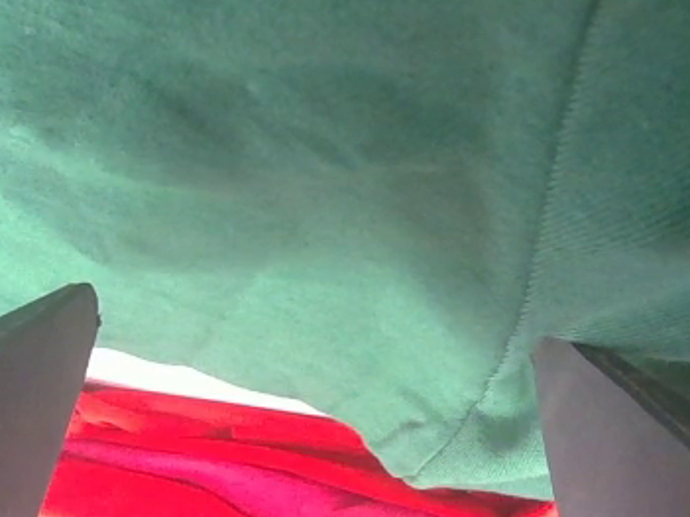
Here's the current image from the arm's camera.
The actual distance between the spot at 54,409 and the spot at 59,415 is close to 3 mm.
The actual distance between the spot at 34,225 and the spot at 669,427 is close to 108 mm.
The depth of the spot at 669,427 is 93 mm.
